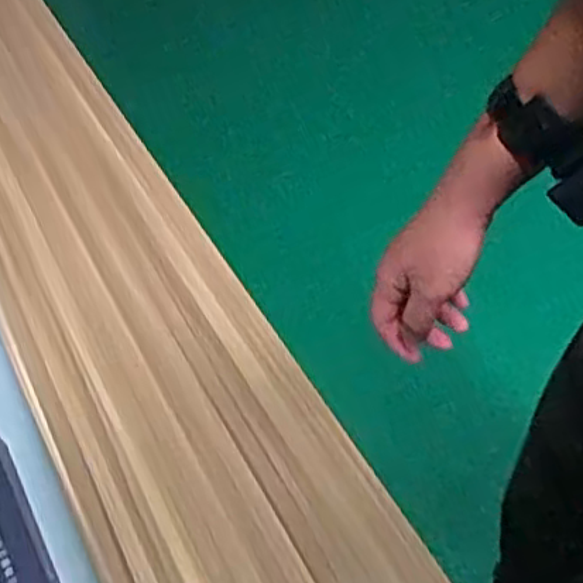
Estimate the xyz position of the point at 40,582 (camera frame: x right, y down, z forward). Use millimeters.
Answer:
(-150, 171, 490)

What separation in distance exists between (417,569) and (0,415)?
1.102 ft

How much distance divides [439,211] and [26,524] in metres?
0.334

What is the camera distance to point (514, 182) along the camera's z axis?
0.531 meters

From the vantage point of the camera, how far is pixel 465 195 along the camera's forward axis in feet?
1.749

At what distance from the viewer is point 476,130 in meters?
0.522

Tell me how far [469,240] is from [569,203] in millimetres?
67

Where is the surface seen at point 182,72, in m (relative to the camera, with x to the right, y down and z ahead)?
(-0.107, -0.215, 0.761)

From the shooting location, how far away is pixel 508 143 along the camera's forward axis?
513mm

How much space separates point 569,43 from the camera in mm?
466

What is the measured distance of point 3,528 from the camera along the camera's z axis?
50.3 centimetres

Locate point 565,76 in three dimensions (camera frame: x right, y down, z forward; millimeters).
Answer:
(164, -129, 480)

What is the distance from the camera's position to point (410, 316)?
0.583 meters

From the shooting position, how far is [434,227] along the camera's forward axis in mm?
551

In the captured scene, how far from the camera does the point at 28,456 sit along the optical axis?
2.050ft
